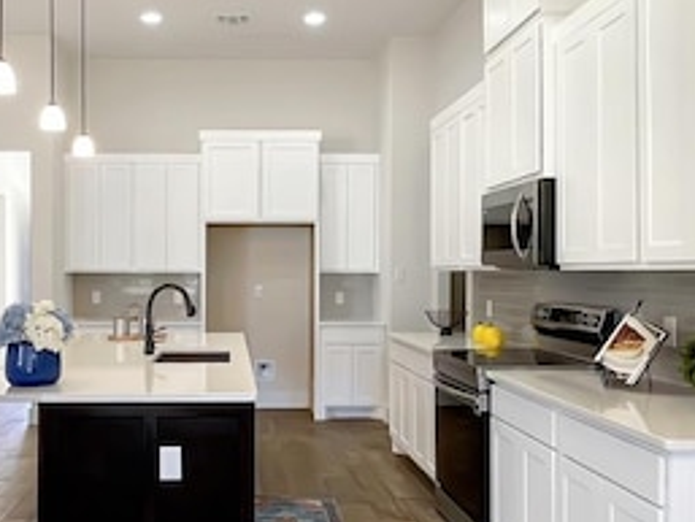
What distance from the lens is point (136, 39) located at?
7544mm

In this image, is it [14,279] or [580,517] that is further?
[14,279]

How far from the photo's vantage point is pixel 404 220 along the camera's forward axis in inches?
309

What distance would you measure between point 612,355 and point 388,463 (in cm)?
297

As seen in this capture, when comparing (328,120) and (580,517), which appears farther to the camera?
(328,120)

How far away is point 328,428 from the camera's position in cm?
750

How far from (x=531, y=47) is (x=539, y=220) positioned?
33.6 inches

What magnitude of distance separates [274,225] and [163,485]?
538 cm

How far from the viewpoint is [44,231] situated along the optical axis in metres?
7.31

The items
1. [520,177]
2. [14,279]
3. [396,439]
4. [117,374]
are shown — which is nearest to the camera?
[117,374]

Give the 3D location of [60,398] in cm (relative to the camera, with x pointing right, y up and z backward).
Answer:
(-104, -50, -295)

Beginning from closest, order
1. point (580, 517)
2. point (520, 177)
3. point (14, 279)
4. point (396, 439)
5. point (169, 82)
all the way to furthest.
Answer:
1. point (580, 517)
2. point (520, 177)
3. point (396, 439)
4. point (169, 82)
5. point (14, 279)

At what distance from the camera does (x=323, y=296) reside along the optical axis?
830cm

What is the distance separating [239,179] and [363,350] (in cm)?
195

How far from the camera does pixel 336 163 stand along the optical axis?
8.08 metres

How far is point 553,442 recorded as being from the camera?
3.20m

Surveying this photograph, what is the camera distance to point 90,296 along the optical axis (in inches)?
315

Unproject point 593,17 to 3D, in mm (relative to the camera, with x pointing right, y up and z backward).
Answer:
(937, 935, -3607)

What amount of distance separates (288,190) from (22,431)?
319 cm

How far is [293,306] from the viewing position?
8515 mm

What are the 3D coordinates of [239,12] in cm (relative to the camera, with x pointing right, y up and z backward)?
(-89, 194, -691)

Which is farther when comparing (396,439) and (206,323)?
(206,323)

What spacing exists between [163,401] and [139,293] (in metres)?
5.15
